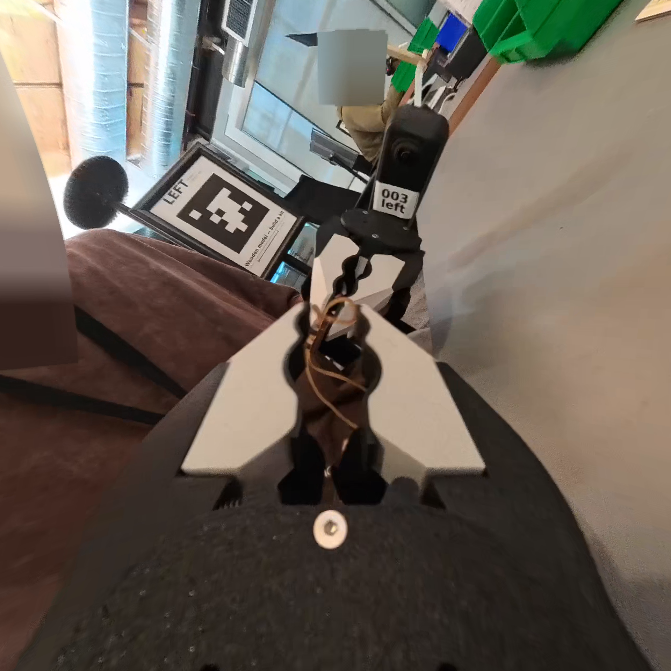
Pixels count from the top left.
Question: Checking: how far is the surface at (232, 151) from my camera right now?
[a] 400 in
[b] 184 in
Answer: b

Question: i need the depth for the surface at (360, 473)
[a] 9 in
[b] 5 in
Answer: a

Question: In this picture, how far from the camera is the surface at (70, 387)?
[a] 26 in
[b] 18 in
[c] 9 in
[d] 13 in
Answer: c

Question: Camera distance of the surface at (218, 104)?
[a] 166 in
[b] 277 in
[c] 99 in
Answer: a

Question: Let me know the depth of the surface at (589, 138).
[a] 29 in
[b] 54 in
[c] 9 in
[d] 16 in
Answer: c

